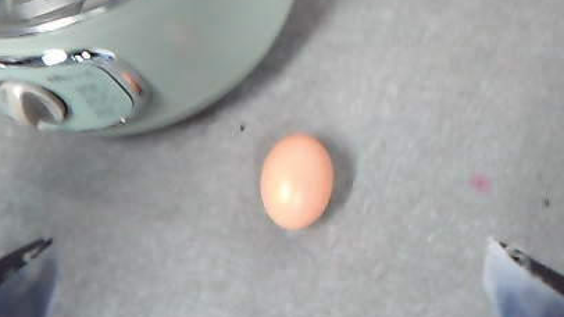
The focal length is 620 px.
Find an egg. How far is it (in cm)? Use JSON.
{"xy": [295, 181], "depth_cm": 36.0}
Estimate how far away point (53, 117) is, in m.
0.373
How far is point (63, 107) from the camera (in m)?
0.365
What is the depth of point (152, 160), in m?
0.431
